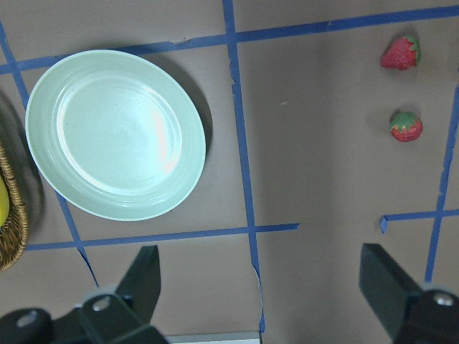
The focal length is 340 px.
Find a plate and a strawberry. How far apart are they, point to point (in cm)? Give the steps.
Plate: at (115, 132), depth ~ 38.0 cm
Strawberry: at (402, 56), depth ~ 31.9 cm
Offset in the image plane ~ 30.2 cm
Depth offset = 38.0 - 31.9 = 6.1 cm
Straight-line distance = sqrt(offset in the image plane**2 + depth offset**2) = sqrt(30.2**2 + 6.1**2) = 30.8 cm
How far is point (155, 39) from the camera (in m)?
0.344
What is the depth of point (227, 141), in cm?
38.7
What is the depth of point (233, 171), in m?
0.403
